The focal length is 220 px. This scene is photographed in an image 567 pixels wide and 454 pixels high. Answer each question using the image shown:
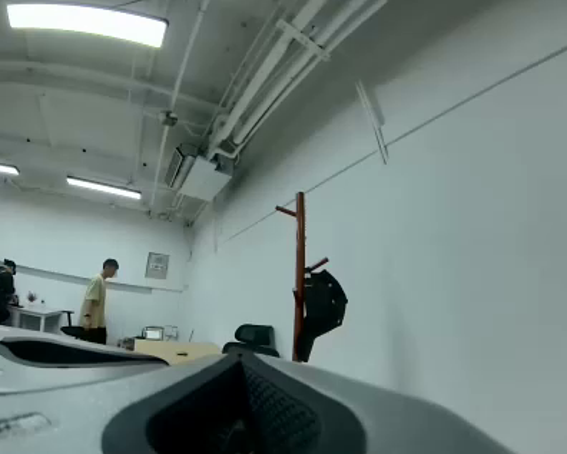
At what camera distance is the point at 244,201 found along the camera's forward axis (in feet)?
8.814

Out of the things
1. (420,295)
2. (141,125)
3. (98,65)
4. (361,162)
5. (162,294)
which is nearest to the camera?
(420,295)

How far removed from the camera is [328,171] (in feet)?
5.099

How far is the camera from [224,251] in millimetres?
2874

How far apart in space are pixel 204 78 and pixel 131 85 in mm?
866

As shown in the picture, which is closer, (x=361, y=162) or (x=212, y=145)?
(x=361, y=162)

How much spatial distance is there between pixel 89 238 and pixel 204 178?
307.1 centimetres

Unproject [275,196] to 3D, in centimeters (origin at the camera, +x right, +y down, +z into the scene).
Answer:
(-7.2, -28.9, 207.4)

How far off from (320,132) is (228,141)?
1020 mm

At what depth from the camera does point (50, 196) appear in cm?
293.2

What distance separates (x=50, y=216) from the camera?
9.418ft

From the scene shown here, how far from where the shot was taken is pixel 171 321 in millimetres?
4050

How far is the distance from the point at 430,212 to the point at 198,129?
2.715 meters

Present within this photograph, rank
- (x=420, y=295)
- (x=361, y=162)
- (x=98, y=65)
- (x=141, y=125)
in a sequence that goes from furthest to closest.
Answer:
(x=141, y=125)
(x=98, y=65)
(x=361, y=162)
(x=420, y=295)

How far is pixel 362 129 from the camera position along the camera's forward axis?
1360 millimetres

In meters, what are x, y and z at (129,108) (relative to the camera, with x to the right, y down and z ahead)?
(-1.780, -1.499, 2.037)

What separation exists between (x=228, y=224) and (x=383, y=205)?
2.278 metres

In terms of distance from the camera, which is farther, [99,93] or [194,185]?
[194,185]

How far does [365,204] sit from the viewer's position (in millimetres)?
1231

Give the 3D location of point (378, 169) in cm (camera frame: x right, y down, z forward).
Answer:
(54.2, -32.4, 120.3)

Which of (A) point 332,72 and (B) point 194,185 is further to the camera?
(B) point 194,185

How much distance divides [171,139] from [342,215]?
107.52 inches

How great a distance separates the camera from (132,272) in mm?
3784
